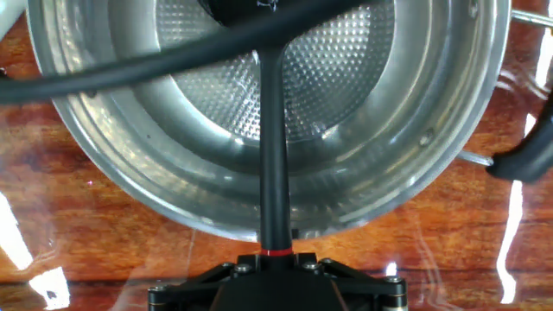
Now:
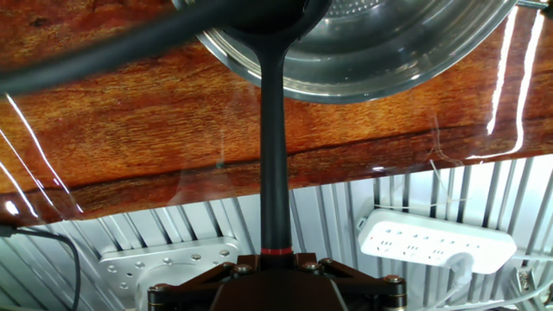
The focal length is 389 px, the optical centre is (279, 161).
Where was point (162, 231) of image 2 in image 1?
out of view
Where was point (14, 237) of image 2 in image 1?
out of view
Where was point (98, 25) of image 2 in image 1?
[24, 122]
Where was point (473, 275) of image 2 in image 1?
out of view
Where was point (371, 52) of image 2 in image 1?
[304, 183]
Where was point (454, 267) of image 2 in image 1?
out of view
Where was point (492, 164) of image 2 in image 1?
out of view
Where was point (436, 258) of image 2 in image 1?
out of view
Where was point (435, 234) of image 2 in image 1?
out of view
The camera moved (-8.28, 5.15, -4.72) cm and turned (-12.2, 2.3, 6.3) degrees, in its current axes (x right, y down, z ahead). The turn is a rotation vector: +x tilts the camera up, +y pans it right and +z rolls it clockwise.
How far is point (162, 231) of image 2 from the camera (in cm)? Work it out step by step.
Same point in image 1: out of view, so can't triangulate
Estimated depth ≈ 59.2 cm
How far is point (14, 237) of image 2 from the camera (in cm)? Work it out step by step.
Same point in image 1: out of view, so can't triangulate
Estimated depth ≈ 58.7 cm
